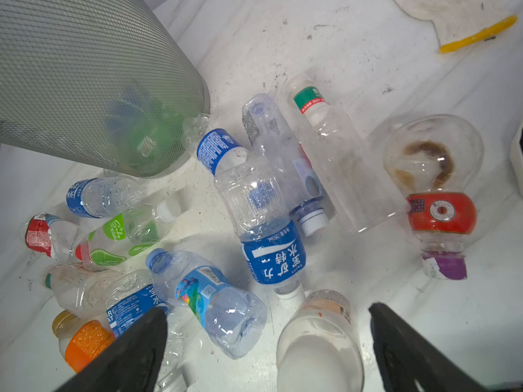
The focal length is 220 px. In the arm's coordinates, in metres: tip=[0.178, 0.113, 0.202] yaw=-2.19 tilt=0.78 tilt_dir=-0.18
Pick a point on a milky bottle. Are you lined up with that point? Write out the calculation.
Milky bottle: at (320, 342)
Where the gripper would land, going straight down: (325, 268)
Offset right in the picture ≈ 0.013 m (measured parallel to the ground, though from here the point appears left of the landing spot)
Offset up in the picture ≈ -0.027 m
Picture right, in the arm's axes = (cos(yaw), sin(yaw)) = (cos(-2.19), sin(-2.19)) = (-0.580, -0.814)
Picture up, in the arm's axes = (-sin(yaw), cos(yaw)) = (0.814, -0.580)
Move = offset right * picture right + offset up * picture up = 0.013 * (-0.580, -0.814) + (-0.027) * (0.814, -0.580) = (-0.030, 0.005) m
Goal = tip + move = (0.178, 0.113) + (-0.030, 0.005) = (0.148, 0.118) m
Length of the move = sqrt((-0.030)^2 + 0.005^2) = 0.030 m
Lined up (within 0.02 m)? 0.030 >= 0.02, so no
